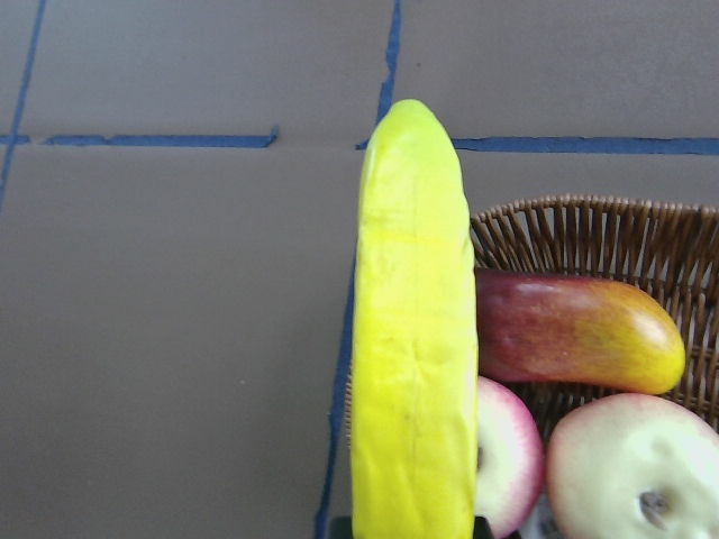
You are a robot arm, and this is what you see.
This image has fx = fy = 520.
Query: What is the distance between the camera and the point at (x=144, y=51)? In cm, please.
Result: 47.3
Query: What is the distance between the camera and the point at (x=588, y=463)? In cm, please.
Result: 22.4
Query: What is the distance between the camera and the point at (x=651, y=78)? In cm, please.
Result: 31.0
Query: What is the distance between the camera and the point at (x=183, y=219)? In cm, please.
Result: 42.7
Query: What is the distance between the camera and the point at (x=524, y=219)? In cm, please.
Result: 29.0
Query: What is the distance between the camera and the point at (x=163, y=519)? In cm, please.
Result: 39.1
